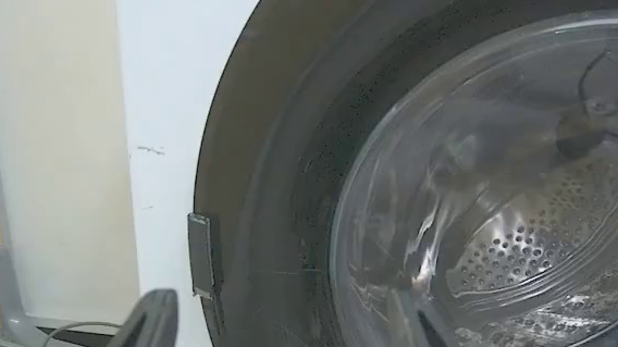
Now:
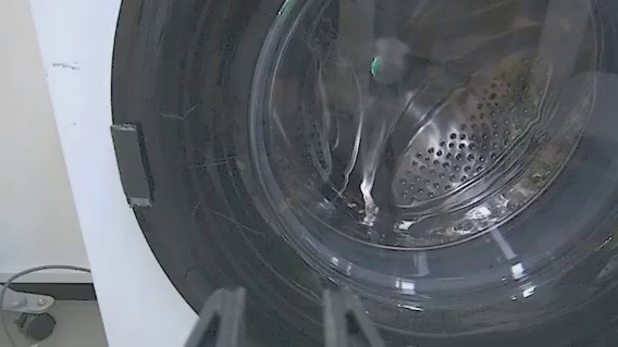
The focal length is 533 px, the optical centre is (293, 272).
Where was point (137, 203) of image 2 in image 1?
[202, 295]
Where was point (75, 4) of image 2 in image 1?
[167, 91]
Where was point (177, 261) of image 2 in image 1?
out of view
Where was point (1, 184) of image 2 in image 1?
[55, 232]
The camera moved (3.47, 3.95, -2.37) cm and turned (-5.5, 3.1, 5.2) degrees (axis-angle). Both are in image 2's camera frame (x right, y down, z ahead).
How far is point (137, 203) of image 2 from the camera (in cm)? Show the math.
Same point in image 1: (202, 295)
Lens distortion: small
Without the rotation = (202, 295) rotated by (5.5, -3.1, -5.2) degrees = (172, 253)
Disparity in y = 253 − 203 = 50 px
Pixels from centre = 253 − 272 = -19 px
Depth = (focal length × move down − pixels from centre × move ahead) ÷ disparity = (533 × 3.95 − (-19) × (-2.37)) ÷ 50 = (2105.35 − 45.03) ÷ 50 = 2060.32 ÷ 50 = 41.2 cm
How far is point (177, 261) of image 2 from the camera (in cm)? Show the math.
Same point in image 1: out of view, so can't triangulate
Depth ≈ 43.5 cm
